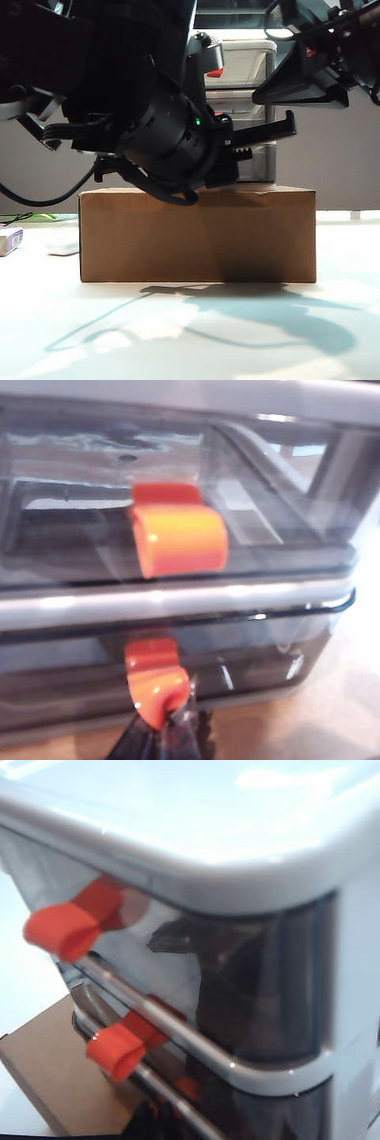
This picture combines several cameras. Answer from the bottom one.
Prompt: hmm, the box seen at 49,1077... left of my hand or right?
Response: For the box seen at 49,1077, it's left.

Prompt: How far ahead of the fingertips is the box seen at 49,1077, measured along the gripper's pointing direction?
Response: Approximately 0.10 m.

